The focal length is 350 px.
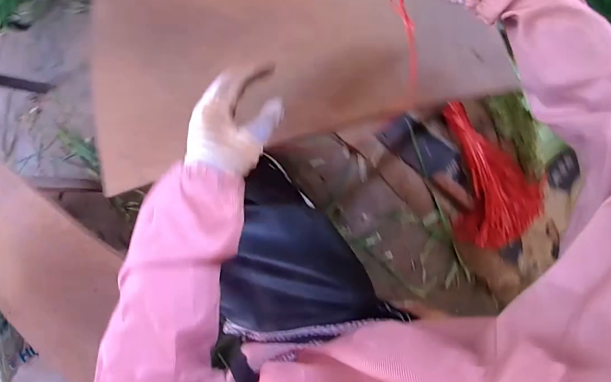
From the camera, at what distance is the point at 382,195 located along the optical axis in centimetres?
81.1

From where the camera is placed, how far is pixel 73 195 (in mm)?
825

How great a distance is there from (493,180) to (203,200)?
67.7 cm

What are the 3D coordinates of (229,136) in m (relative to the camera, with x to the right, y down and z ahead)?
(-0.067, -0.049, 0.298)

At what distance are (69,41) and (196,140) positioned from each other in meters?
1.15

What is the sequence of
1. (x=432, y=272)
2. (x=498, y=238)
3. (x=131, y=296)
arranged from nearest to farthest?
(x=131, y=296) → (x=498, y=238) → (x=432, y=272)

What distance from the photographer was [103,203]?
3.356ft

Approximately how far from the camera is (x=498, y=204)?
70.8cm

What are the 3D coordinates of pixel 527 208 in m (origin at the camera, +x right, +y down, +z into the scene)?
(0.540, 0.037, 0.713)

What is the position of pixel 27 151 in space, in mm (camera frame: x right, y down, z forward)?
(-1064, -165, 999)

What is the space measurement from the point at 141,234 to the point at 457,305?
77.7cm

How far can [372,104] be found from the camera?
0.39 m

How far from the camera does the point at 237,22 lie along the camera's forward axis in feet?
1.37

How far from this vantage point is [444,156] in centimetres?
77.8

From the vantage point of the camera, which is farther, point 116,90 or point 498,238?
point 498,238

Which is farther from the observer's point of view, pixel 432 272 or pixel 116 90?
pixel 432 272

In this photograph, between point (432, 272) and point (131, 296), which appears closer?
point (131, 296)

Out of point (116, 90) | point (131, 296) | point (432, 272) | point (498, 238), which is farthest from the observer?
point (432, 272)

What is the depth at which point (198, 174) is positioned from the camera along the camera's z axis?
29.1cm

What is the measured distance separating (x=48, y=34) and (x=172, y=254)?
135.2 cm

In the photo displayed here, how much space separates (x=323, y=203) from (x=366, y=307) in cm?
42.7

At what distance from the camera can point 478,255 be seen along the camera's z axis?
758 millimetres

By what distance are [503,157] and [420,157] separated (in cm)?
21.7
